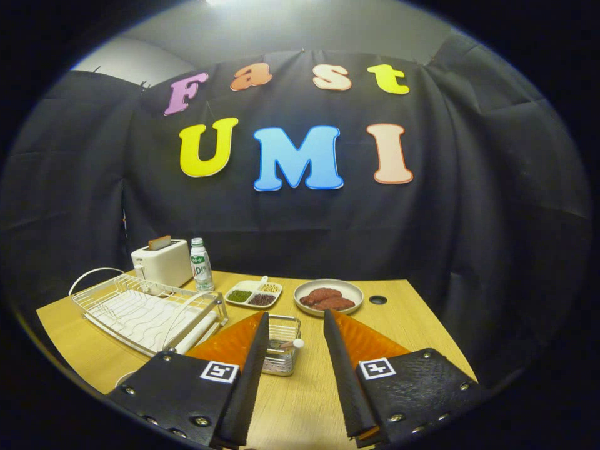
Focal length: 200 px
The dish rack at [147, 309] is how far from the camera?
40.2 centimetres
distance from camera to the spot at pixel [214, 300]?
40.6 centimetres
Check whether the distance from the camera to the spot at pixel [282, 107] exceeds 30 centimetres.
Yes
